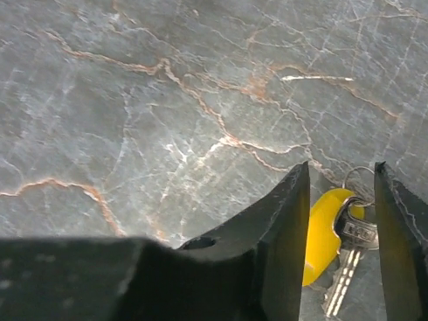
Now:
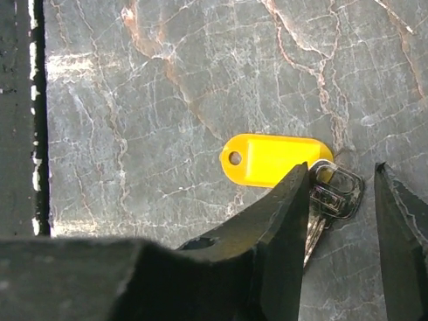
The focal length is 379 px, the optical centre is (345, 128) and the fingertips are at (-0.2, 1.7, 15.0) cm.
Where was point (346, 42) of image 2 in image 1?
[312, 123]
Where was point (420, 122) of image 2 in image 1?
[409, 134]
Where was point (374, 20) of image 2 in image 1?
[319, 92]
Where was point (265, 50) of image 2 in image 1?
[256, 176]
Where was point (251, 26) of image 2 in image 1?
[230, 168]
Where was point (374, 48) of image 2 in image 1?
[335, 111]
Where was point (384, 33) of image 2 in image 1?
[334, 95]
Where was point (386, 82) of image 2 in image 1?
[364, 127]
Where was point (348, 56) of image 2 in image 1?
[321, 131]
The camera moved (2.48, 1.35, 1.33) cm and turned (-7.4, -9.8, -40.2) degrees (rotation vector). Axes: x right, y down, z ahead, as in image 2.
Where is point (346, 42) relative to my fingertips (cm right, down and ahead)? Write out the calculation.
Match in image 1: (312, 123)
Lens distortion: small
Corrected for the turn = (312, 123) rotated by (7.4, 9.8, 40.2) degrees = (400, 79)
Parallax in x = 400 - 346 = 54 px
Pixels from centre = 400 - 345 = 55 px
Depth = (focal length * move right - pixels from centre * move ahead) / parallax = (379 * 2.48 - 55 * 1.33) / 54 = (939.92 - 73.15) / 54 = 866.77 / 54 = 16.1 cm
Right of the camera = (x - centre x) * depth / focal length = (346 - 345) * 16.1 / 379 = 0.0 cm
Down from the camera = (y - centre y) * depth / focal length = (42 - 128) * 16.1 / 379 = -3.7 cm
From the fingertips = (right, down, depth) - fingertips = (0.0, -3.7, 16.1) - (-0.2, 1.7, 15.0) = (0.2, -5.4, 1.1) cm
Would the fingertips close on that exact spot? no
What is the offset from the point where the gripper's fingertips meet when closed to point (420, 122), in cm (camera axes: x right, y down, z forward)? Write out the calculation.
Match in image 1: (409, 134)
Lens distortion: small
Corrected for the turn = (409, 134) rotated by (7.4, 9.8, 40.2) degrees = (470, 152)
Parallax in x = 470 - 420 = 50 px
Pixels from centre = 470 - 345 = 125 px
Depth = (focal length * move right - pixels from centre * move ahead) / parallax = (379 * 2.48 - 125 * 1.33) / 50 = (939.92 - 166.25) / 50 = 773.67 / 50 = 15.5 cm
Right of the camera = (x - centre x) * depth / focal length = (420 - 345) * 15.5 / 379 = 3.1 cm
Down from the camera = (y - centre y) * depth / focal length = (122 - 128) * 15.5 / 379 = -0.2 cm
From the fingertips = (right, down, depth) - fingertips = (3.1, -0.2, 15.5) - (-0.2, 1.7, 15.0) = (3.3, -1.9, 0.5) cm
Would the fingertips close on that exact spot? no
